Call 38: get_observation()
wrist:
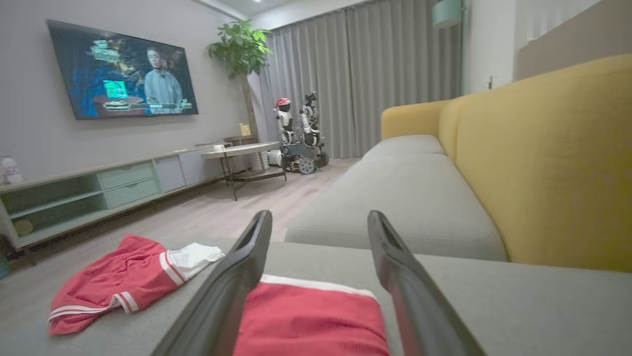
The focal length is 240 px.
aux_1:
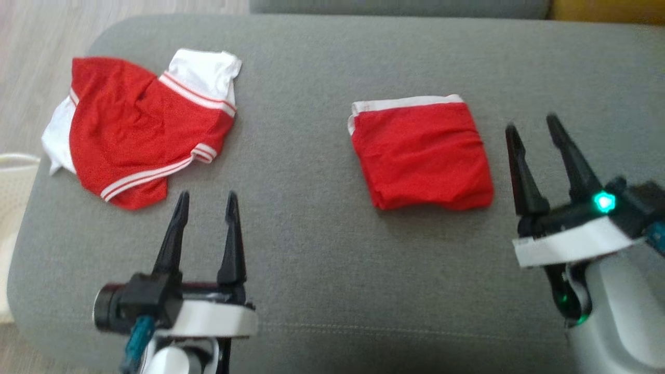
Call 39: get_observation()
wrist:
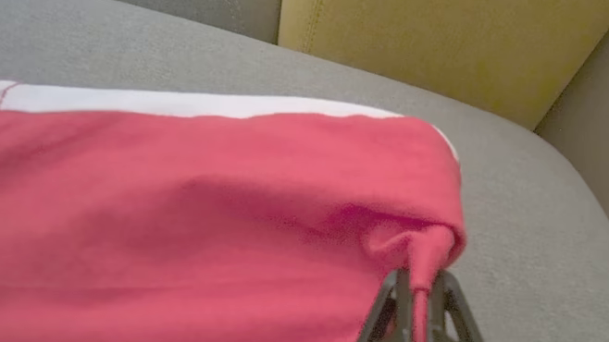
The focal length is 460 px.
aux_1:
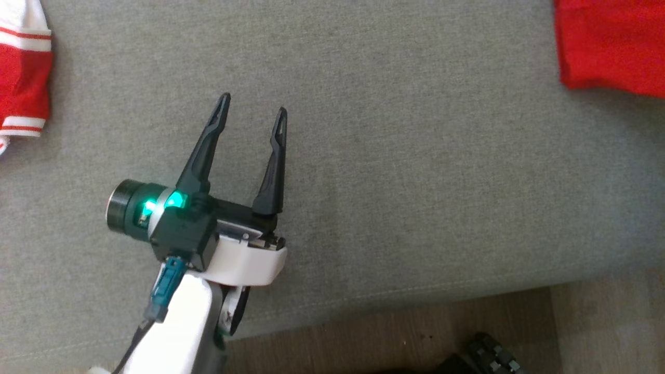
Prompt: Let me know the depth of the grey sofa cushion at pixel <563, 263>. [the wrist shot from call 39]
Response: Roughly 0.8 ft.

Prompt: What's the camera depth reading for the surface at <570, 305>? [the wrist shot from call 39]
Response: Roughly 0.8 ft.

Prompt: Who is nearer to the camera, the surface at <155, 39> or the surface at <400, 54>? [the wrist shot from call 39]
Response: The surface at <155, 39>.

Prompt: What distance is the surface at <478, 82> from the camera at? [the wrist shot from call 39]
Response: Roughly 1.6 ft.

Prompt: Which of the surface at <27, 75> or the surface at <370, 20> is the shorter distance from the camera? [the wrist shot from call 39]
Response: The surface at <27, 75>.

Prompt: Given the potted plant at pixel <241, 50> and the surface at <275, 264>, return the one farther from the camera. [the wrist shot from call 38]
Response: The potted plant at pixel <241, 50>.

